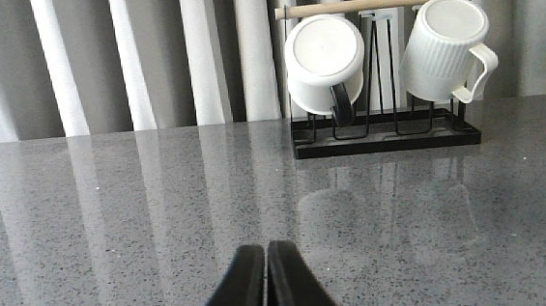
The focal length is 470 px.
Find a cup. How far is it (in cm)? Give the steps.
Pixel: (450, 28)
Opposite edges: (437, 100), (470, 1)
Span in pixels = √((470 - 437)² + (100 - 1)²) = 104 px
True span ≈ 11.6 cm
Distance = focal length · true span / span in pixels = 470 · 11.6 / 104 = 52.4 cm
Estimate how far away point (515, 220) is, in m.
0.394
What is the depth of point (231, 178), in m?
0.545
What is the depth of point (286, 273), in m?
0.095
